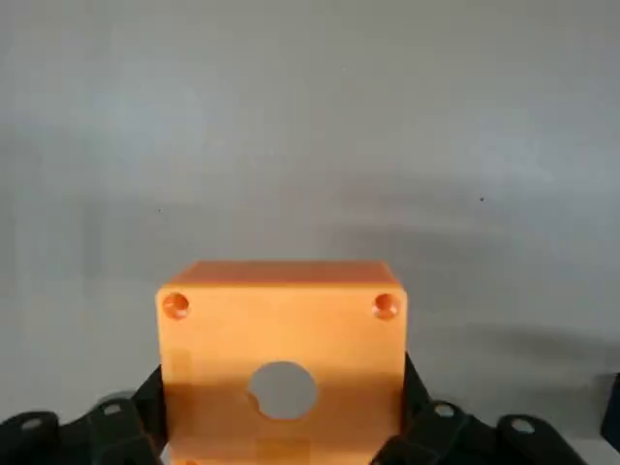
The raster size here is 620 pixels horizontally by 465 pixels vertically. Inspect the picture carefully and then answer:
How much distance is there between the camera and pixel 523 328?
1.242ft

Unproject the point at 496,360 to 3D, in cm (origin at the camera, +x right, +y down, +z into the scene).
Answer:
(19.1, 12.7, 38.5)

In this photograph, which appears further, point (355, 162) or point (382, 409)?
point (355, 162)

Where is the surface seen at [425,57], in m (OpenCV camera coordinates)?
(0.099, -0.157, 0.325)

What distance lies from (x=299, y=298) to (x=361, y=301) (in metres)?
0.019

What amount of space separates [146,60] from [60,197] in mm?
148

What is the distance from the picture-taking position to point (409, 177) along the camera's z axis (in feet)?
1.137

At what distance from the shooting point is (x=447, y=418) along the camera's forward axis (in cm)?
9.5

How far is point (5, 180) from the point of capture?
1.120 feet

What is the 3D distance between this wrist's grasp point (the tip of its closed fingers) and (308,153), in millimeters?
224

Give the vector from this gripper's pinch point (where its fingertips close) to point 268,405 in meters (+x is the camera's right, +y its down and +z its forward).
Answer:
(-0.036, 0.124, 0.235)

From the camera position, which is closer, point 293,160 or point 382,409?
point 382,409

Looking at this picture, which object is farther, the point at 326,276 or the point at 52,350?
the point at 52,350

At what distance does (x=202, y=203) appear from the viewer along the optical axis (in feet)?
1.144

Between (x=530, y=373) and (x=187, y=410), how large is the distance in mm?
390

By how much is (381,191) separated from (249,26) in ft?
0.601

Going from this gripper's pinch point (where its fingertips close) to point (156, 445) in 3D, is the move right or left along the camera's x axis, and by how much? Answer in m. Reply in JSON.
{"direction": "left", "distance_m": 0.037}

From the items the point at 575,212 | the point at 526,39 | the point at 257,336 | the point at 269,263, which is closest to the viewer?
the point at 257,336

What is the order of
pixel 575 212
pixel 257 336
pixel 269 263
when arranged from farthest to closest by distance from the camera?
pixel 575 212 > pixel 269 263 > pixel 257 336

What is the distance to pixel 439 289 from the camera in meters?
0.369

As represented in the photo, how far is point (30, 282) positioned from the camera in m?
0.361

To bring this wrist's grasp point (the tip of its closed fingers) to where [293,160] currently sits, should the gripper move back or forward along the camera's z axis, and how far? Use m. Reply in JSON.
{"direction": "forward", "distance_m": 0.186}

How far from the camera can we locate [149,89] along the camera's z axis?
32.7cm

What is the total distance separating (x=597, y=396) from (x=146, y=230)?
0.492m

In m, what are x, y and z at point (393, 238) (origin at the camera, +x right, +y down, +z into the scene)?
(0.078, 0.001, 0.358)

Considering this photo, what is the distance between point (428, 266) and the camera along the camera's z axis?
0.364 meters

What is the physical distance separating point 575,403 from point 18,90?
62.2 centimetres
